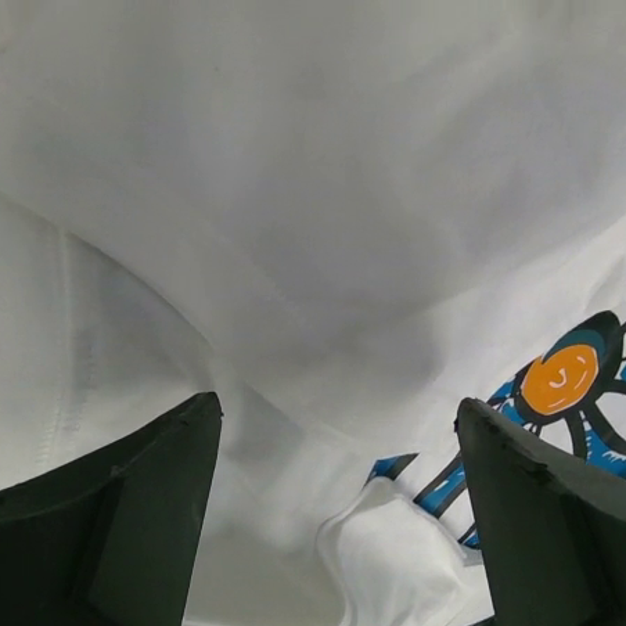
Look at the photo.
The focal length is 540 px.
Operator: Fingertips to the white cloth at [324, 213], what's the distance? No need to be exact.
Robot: 2 in.
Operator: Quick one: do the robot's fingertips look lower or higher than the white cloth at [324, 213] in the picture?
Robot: Lower.
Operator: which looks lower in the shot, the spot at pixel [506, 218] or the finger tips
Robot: The finger tips.
